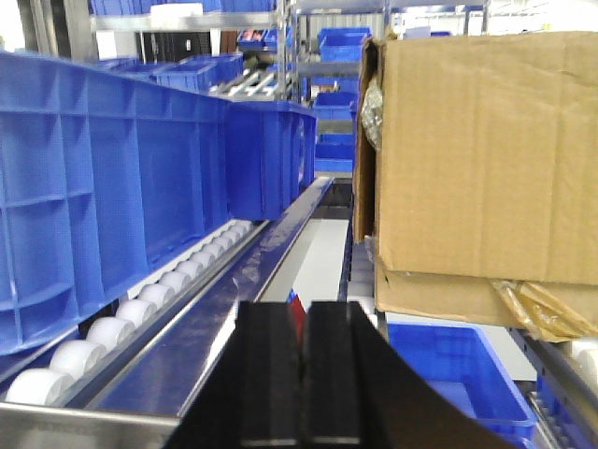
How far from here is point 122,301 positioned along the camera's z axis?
38.7 centimetres

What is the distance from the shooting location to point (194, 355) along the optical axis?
0.243 m

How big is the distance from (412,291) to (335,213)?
714 mm

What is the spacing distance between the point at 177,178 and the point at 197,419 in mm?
421

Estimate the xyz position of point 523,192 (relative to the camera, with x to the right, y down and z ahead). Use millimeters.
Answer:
(148, -10, 307)

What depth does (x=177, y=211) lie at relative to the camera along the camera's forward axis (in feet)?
1.577

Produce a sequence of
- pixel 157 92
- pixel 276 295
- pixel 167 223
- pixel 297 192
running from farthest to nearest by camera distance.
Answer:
pixel 297 192 > pixel 167 223 > pixel 157 92 > pixel 276 295

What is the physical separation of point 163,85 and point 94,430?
11.94 inches

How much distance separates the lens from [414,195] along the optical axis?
1.064ft

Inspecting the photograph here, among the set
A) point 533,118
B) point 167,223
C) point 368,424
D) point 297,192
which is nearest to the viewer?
point 368,424

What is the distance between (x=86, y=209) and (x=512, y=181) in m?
0.285

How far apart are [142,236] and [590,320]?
1.102 feet

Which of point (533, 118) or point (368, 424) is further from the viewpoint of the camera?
point (533, 118)

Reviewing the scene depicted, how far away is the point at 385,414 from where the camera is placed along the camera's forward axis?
0.071 m

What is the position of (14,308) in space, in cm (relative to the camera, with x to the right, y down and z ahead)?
(-15.8, 5.6, 26.2)

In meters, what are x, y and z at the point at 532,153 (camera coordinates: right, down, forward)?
(0.152, -0.035, 0.304)

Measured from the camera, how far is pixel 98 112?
0.328m

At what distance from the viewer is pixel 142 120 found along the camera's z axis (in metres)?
0.391

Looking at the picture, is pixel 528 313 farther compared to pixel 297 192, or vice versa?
pixel 297 192

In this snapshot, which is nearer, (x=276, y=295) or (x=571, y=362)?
(x=571, y=362)

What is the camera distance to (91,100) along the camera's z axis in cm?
31.8

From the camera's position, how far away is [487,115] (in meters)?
0.308
